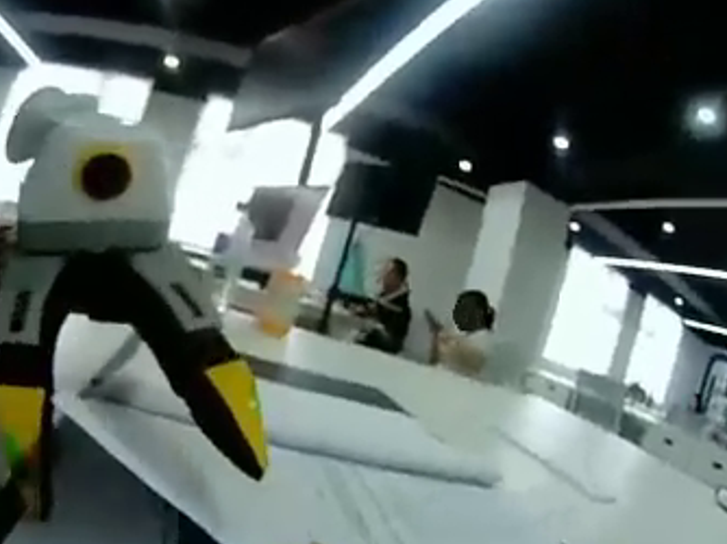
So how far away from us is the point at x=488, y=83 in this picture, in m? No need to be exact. It's 3.63 m away.
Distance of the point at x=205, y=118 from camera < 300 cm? No.
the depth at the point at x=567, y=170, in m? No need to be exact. About 4.60 m from the camera.
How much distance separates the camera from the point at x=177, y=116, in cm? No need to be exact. It's 394 cm away.
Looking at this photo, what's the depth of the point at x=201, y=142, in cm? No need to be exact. Close to 394 cm.
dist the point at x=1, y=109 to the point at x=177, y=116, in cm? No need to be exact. I'd say 167 cm.
